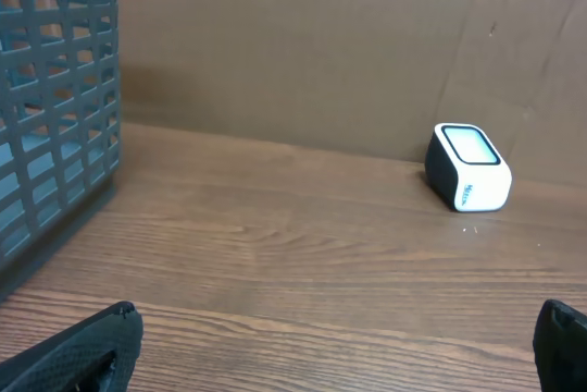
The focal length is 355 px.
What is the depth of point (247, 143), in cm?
60.3
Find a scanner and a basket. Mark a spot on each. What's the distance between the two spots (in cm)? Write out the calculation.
Scanner: at (470, 182), depth ≈ 47.6 cm
Basket: at (39, 130), depth ≈ 27.8 cm
Difference in the image plane ≈ 42.2 cm
Depth difference = 47.6 − 27.8 = 19.8 cm
Distance = √(difference in the image plane² + depth difference²) = √(42.2² + 19.8²) = 46.6 cm
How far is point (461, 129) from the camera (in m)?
0.535
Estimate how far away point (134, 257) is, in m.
0.337
